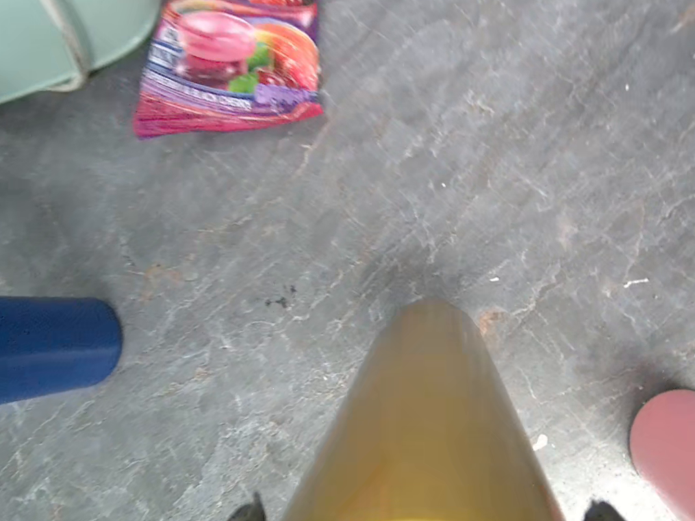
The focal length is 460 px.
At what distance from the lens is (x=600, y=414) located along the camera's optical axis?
0.276m

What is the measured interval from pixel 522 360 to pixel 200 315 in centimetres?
23.8

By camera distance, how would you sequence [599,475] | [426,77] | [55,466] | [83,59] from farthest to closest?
1. [55,466]
2. [83,59]
3. [426,77]
4. [599,475]

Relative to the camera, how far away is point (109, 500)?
37.8 centimetres

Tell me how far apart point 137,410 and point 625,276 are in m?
0.366

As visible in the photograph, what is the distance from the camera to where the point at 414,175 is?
326 millimetres

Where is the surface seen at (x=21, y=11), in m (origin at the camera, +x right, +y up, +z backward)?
(-0.199, 0.145, -0.325)

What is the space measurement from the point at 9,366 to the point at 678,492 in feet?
1.229

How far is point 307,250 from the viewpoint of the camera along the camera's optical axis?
346mm

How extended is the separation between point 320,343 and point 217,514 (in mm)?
139

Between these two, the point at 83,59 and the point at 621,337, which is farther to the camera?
the point at 83,59

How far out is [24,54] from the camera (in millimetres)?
359

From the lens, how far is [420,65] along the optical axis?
1.087 feet

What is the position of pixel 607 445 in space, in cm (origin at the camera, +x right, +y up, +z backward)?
(16.8, -11.2, -27.3)

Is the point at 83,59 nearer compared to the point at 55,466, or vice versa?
the point at 83,59

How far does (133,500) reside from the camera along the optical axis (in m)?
0.372

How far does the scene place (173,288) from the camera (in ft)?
1.235

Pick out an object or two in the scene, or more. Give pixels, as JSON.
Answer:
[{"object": "gold thermos", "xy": [427, 489]}]
